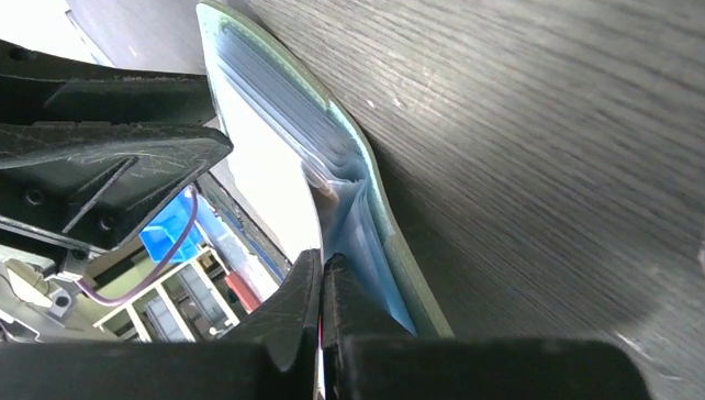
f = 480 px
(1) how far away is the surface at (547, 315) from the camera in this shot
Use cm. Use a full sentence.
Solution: The surface at (547, 315) has a depth from the camera of 11.3 centimetres.
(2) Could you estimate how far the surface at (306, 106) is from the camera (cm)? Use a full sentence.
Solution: The estimated depth of the surface at (306, 106) from the camera is 14.1 centimetres.
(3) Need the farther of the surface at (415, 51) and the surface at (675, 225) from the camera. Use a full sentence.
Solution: Of the surface at (415, 51) and the surface at (675, 225), the one sitting further away is the surface at (415, 51).
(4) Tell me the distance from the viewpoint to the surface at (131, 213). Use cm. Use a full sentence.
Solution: The camera is separated from the surface at (131, 213) by 19.9 centimetres.
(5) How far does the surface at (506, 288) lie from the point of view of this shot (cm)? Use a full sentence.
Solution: The surface at (506, 288) is at a depth of 12.0 centimetres.
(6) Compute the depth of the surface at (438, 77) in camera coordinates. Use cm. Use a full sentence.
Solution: The distance from the camera to the surface at (438, 77) is 9.3 centimetres.
